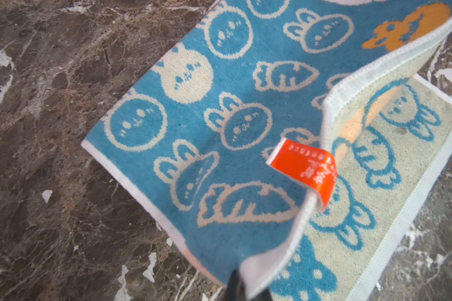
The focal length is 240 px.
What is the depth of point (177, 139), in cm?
21.8
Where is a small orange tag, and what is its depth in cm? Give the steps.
Position in the image: (304, 162)
Edges: (297, 180), (324, 150)
Apparent span = √((324 − 297)² + (180 − 150)²) = 40 px
Real span ≈ 1.7 cm
Distance = focal length × real span ÷ apparent span = 240 × 1.7 ÷ 40 = 10.2 cm
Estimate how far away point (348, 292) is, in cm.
20.1
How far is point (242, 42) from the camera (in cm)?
24.4
